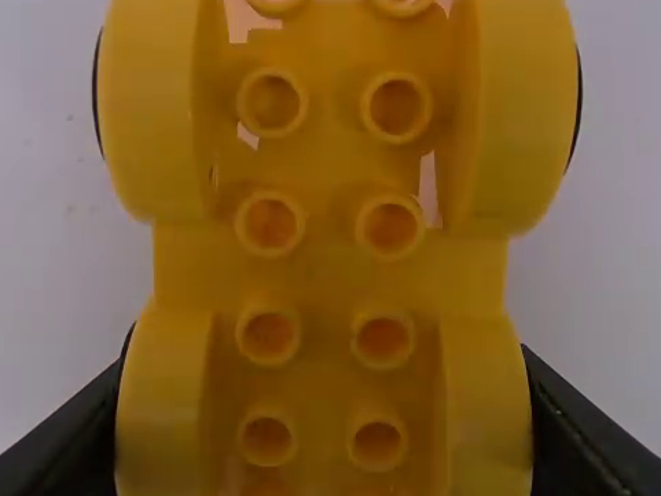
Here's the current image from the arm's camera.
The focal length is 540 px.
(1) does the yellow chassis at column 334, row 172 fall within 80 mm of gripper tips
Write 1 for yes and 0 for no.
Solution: 1
